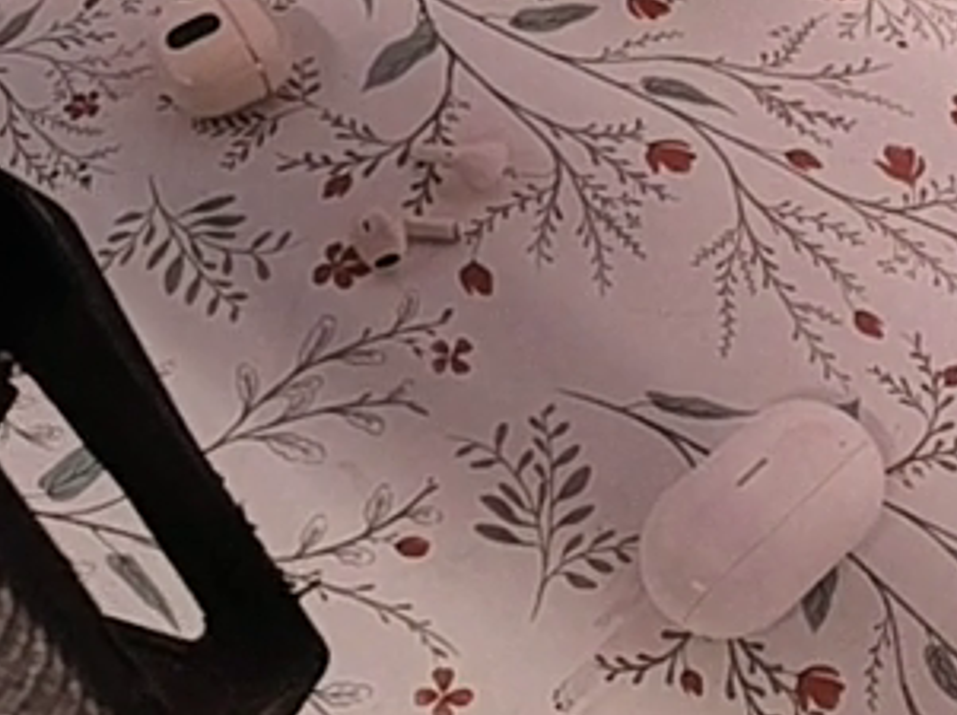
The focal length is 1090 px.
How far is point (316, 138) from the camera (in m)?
0.337
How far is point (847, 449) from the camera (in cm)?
23.3
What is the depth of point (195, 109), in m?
0.344
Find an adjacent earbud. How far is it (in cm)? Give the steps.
Position in the image: (224, 58)
Edge pixels: (167, 76), (277, 26)
Apparent size = sqrt((277 - 167)**2 + (76 - 26)**2) = 121 px
Physical size ~ 4.0 cm
Depth = focal length * physical size / apparent size = 1090 * 4.0 / 121 = 36.0 cm
